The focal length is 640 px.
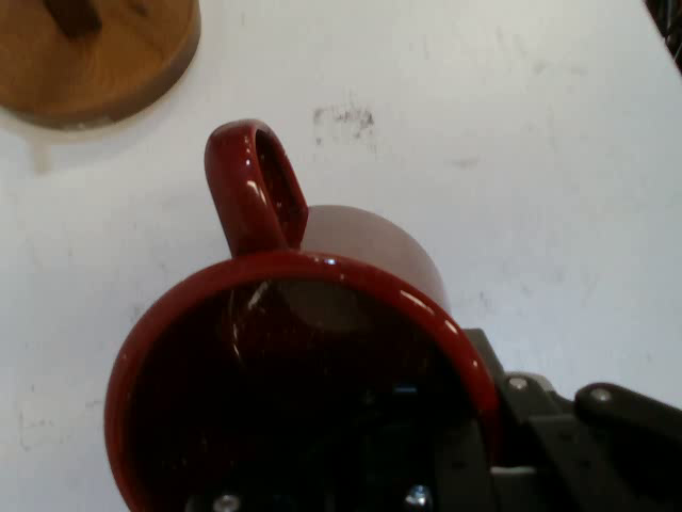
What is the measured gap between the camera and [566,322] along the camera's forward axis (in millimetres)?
304

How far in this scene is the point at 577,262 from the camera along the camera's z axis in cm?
31.4

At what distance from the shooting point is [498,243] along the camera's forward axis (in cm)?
32.3

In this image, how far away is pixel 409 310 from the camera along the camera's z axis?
13.6cm

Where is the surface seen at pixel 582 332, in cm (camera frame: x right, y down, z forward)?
(11.2, 3.6, 30.1)

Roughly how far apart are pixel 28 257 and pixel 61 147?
0.069m

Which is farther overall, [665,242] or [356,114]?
[356,114]

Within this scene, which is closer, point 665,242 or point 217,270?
point 217,270

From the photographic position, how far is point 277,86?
0.377m

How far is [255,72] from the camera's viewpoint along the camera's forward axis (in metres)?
0.383

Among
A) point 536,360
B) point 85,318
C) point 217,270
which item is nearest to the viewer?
point 217,270

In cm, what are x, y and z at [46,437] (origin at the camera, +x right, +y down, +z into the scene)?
(-14.1, 8.8, 31.2)

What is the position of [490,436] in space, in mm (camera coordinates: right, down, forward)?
(31, 38, 137)

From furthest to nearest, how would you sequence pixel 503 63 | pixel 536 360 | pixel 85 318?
pixel 503 63 → pixel 85 318 → pixel 536 360

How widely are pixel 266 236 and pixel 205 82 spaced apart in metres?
0.269

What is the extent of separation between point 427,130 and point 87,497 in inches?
9.80

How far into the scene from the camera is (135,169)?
1.197ft

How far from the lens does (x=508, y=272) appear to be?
1.039 feet

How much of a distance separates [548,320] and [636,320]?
1.54 inches

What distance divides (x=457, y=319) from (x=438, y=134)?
0.343 feet

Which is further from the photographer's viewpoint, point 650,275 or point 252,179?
point 650,275

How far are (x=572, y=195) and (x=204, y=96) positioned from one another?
21.4 centimetres

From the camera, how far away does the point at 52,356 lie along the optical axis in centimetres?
32.7
